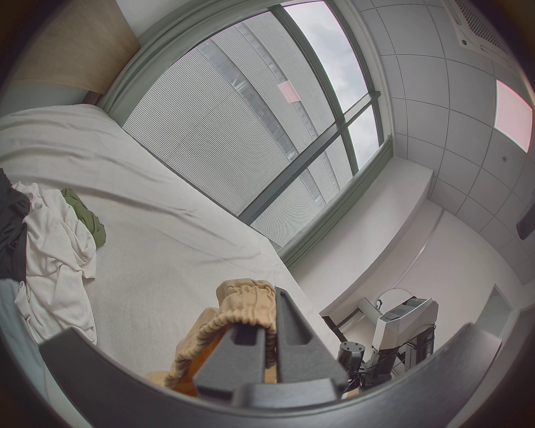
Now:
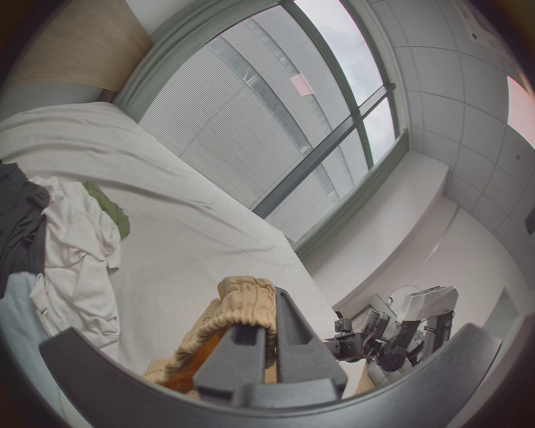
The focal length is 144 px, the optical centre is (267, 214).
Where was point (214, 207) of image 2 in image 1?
[197, 214]
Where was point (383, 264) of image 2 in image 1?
[370, 268]
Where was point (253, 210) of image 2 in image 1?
[238, 216]
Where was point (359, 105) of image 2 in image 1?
[344, 112]
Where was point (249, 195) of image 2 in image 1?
[234, 201]
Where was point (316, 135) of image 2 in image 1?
[302, 141]
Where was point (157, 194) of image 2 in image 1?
[137, 201]
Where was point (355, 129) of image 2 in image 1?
[340, 136]
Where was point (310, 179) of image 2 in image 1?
[296, 184]
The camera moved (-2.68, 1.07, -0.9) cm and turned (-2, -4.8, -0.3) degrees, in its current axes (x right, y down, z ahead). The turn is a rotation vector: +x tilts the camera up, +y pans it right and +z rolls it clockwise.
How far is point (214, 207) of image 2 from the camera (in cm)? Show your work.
In image 1: (197, 214)
Lens distortion: small
Without the rotation = (197, 214) rotated by (2, 4.8, 0.3) degrees = (211, 209)
Disparity in x = 211 - 214 = -3 px, too small to triangulate
Depth ~ 75.6 cm
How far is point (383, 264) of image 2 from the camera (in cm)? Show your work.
In image 1: (370, 268)
Lens distortion: too large to triangulate
Depth ~ 152.7 cm
